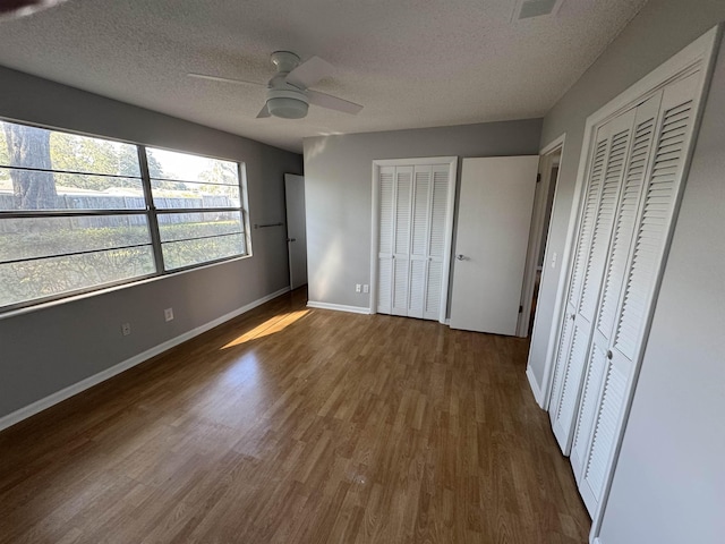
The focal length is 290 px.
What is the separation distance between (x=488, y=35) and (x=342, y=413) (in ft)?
8.06

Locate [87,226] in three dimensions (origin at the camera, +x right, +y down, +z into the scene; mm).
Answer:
(-2209, -369, 2301)

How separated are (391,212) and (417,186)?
44 cm

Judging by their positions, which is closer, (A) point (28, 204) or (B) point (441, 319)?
(A) point (28, 204)

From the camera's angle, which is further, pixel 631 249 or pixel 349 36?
pixel 349 36

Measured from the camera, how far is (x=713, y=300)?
78 cm

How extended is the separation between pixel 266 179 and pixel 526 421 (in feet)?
13.7

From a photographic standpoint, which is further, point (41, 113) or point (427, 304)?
point (427, 304)

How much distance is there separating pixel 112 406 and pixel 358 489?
1.94 m

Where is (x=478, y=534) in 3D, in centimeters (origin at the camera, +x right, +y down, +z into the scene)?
(54, 122, 133)

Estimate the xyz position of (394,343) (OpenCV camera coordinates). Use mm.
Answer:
(355, 791, 3145)

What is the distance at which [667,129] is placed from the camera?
3.40 feet

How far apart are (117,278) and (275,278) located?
2258 mm

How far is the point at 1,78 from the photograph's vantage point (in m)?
1.78

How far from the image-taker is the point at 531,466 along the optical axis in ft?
5.51

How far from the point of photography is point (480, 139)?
3111mm

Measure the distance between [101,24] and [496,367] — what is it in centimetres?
353

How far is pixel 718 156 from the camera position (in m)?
0.79

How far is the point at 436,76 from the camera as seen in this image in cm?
192

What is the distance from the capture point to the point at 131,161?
2.60 m

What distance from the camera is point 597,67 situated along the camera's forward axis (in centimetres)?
164

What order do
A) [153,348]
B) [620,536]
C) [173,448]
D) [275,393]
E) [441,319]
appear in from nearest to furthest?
1. [620,536]
2. [173,448]
3. [275,393]
4. [153,348]
5. [441,319]

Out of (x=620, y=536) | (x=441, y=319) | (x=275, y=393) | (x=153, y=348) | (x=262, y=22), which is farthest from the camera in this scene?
(x=441, y=319)
